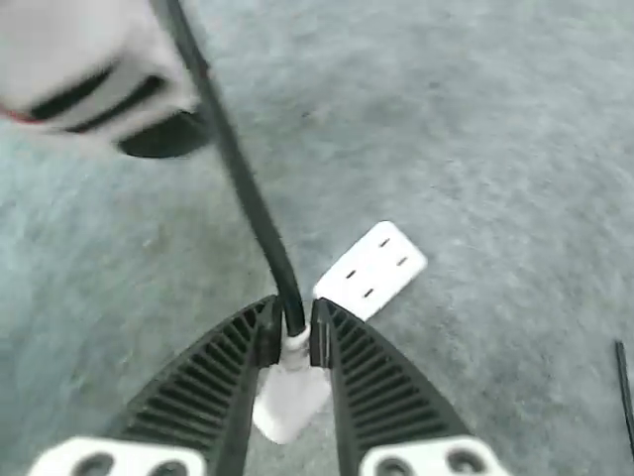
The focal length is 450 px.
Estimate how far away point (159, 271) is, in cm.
22.1
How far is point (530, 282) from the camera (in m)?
0.238
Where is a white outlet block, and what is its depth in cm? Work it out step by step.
Position in the image: (370, 271)
Edge pixels: (346, 252), (390, 299)
Size in pixels = √((390 − 346)² + (299 − 252)²) = 64 px
Physical size ≈ 3.0 cm
Depth = focal length × physical size / size in pixels = 450 × 3.0 / 64 = 21.1 cm
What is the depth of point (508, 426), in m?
0.218
